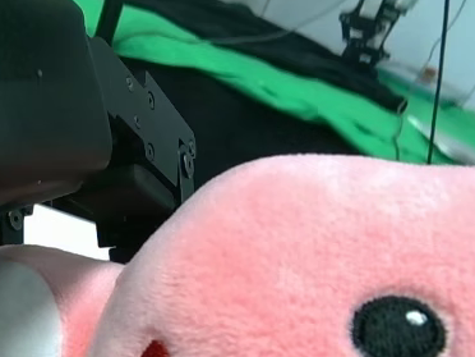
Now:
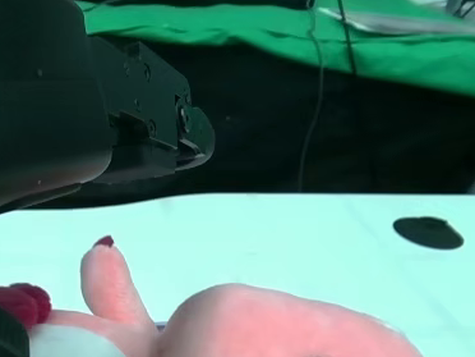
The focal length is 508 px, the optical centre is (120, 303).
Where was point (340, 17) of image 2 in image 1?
[428, 133]
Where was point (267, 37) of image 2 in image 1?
[353, 129]
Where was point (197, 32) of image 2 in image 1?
[288, 100]
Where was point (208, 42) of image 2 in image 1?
[296, 114]
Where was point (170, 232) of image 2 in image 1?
hidden
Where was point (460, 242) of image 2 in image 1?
out of view
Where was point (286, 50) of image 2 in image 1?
[367, 147]
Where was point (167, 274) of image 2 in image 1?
hidden
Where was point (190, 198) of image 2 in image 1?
hidden
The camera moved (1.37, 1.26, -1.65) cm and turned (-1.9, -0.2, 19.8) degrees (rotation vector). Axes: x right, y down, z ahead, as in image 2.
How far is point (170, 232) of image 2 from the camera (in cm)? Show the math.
In image 1: hidden, so can't triangulate
Depth by eye ≈ 44.0 cm
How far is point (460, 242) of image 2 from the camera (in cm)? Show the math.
In image 1: out of view, so can't triangulate
Depth by eye ≈ 44.3 cm
